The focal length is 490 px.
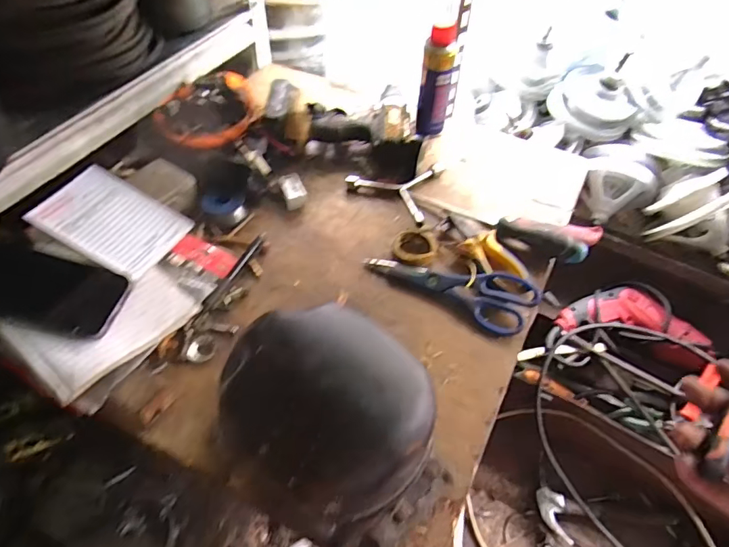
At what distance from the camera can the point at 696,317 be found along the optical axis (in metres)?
0.82

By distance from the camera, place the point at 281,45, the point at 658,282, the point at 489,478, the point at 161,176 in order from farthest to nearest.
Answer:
the point at 281,45
the point at 658,282
the point at 489,478
the point at 161,176

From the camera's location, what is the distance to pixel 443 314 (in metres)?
0.57

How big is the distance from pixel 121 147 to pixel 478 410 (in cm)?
63.1

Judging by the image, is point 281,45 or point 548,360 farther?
point 281,45

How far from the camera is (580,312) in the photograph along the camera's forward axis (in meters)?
0.79

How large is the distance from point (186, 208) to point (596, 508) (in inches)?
28.57

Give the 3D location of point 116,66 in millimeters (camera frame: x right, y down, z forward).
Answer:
(-355, -296, 696)

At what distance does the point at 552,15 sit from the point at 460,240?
54.3cm

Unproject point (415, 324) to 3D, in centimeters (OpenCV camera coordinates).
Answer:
(5.9, 5.9, 56.3)

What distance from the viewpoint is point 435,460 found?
0.46 metres

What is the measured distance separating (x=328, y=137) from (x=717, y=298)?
0.68m

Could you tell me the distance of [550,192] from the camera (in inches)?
29.96

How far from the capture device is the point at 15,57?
1.897 ft

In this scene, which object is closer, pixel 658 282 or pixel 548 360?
pixel 548 360

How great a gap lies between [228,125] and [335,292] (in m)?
0.30

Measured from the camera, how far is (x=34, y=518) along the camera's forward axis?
0.67 metres

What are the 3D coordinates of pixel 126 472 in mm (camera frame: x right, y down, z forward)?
(-368, 306, 749)

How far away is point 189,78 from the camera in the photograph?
77.6 cm

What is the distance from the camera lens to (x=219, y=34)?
31.95 inches

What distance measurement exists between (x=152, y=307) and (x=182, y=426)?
0.425 feet

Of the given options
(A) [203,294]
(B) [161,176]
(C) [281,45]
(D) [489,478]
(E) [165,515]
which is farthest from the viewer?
(C) [281,45]
